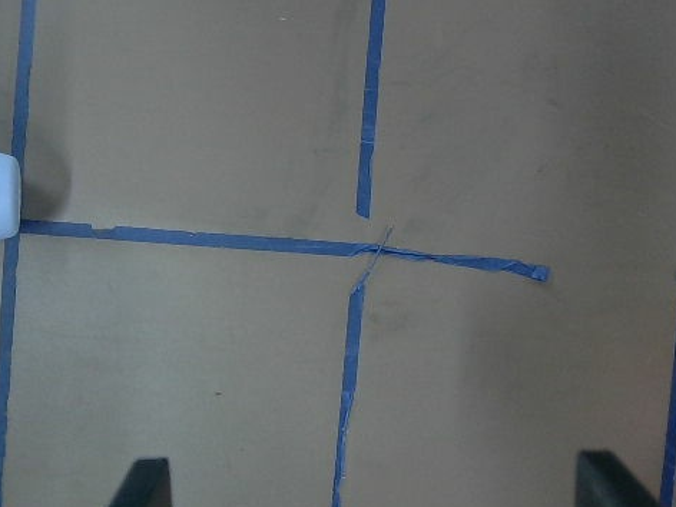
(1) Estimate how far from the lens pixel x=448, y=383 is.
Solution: 479 millimeters
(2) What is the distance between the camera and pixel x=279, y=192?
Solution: 463 millimeters
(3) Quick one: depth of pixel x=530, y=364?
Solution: 481 millimeters
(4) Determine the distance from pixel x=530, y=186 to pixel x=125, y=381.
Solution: 317 millimeters
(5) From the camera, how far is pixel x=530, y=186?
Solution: 471 millimeters
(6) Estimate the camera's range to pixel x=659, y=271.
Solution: 480 millimeters
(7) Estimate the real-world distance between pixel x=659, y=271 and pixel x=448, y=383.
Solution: 170 millimeters
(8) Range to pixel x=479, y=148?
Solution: 468 millimeters
